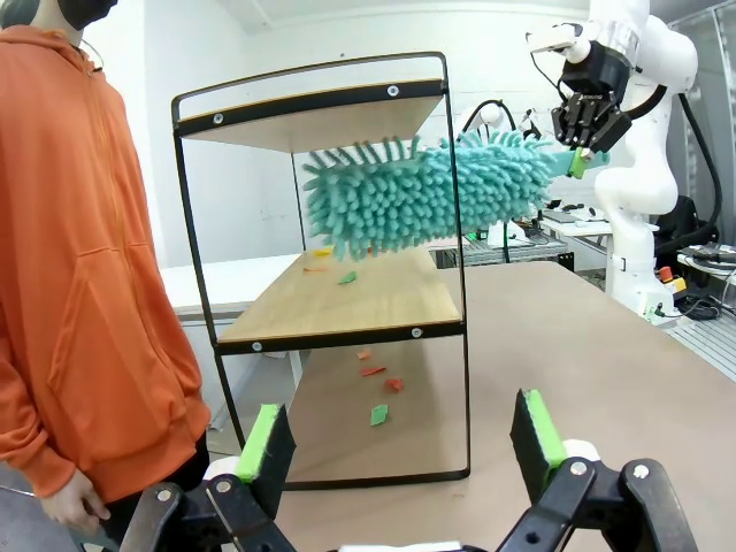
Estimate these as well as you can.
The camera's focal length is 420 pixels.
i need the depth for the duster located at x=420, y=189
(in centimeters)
37.9 centimeters
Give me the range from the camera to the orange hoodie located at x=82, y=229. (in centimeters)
39.4 centimeters
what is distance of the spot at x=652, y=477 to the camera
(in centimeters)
7.6 centimeters
